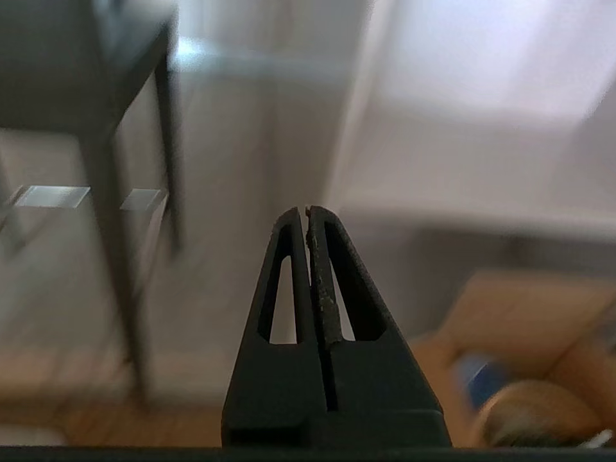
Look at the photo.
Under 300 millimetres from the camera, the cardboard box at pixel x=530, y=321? Nope
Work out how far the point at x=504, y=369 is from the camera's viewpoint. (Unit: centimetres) Estimated at 75.8 centimetres.
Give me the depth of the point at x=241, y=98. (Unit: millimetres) The camera is 1830 millimetres from the point at x=241, y=98.
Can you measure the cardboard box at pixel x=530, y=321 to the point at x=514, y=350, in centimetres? I'd say 7.5 centimetres.
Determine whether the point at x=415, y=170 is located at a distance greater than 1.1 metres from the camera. Nope
